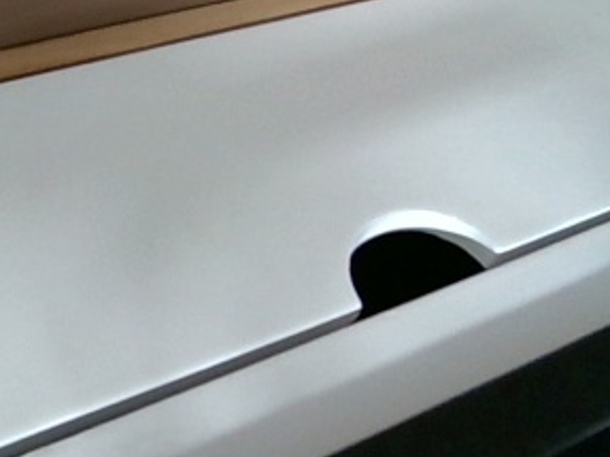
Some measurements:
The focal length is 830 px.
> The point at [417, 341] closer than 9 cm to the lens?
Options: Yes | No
No
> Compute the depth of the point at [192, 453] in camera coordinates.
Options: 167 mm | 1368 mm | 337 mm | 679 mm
167 mm
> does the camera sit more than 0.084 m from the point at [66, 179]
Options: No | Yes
Yes
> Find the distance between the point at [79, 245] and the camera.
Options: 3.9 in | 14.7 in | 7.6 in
7.6 in
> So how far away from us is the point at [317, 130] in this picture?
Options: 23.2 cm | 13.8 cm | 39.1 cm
23.2 cm
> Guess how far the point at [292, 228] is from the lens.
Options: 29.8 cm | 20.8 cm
20.8 cm
